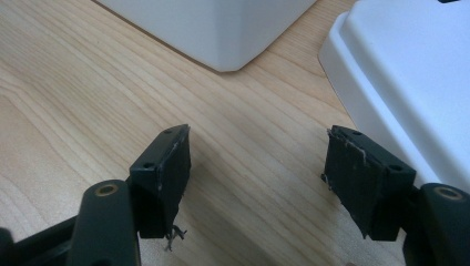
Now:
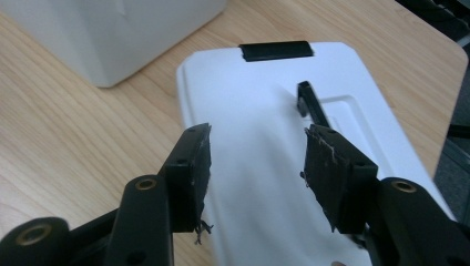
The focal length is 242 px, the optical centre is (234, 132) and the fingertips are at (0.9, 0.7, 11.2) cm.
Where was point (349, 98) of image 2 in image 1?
out of view
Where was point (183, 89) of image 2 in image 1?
[349, 52]
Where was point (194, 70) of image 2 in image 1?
[367, 21]
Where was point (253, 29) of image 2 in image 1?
out of view
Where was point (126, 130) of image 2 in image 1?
[269, 126]
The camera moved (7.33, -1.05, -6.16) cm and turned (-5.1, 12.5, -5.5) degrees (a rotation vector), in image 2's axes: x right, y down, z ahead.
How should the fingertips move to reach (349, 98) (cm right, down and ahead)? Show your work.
Match in image 1: out of view, so can't triangulate
Depth ≈ 21.1 cm
Right of the camera = (x − centre x) × depth ÷ focal length = (349 − 234) × 21.1 ÷ 242 = 10.0 cm
Down from the camera = (y − centre y) × depth ÷ focal length = (98 − 132) × 21.1 ÷ 242 = -3.0 cm
From the fingertips = (right, down, depth) − fingertips = (10.0, -3.0, 21.1) − (0.9, 0.7, 11.2) = (9.1, -3.7, 9.9) cm
Would the fingertips close on that exact spot? no
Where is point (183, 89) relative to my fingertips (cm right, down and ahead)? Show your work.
Match in image 1: (349, 52)
Lens distortion: small
Without the rotation = (349, 52) rotated by (5.1, -12.5, 5.5) degrees = (300, 43)
Disparity in x = 300 − 183 = 117 px
Pixels from centre = 300 − 234 = 66 px
Depth = (focal length × move right − pixels from centre × move ahead) ÷ disparity = (242 × 7.33 − 66 × (-6.16)) ÷ 117 = (1773.86 − (-406.56)) ÷ 117 = 2180.42 ÷ 117 = 18.6 cm
Right of the camera = (x − centre x) × depth ÷ focal length = (183 − 234) × 18.6 ÷ 242 = -3.9 cm
Down from the camera = (y − centre y) × depth ÷ focal length = (89 − 132) × 18.6 ÷ 242 = -3.3 cm
From the fingertips = (right, down, depth) − fingertips = (-3.9, -3.3, 18.6) − (0.9, 0.7, 11.2) = (-4.8, -4.0, 7.4) cm
Would the fingertips close on that exact spot? no
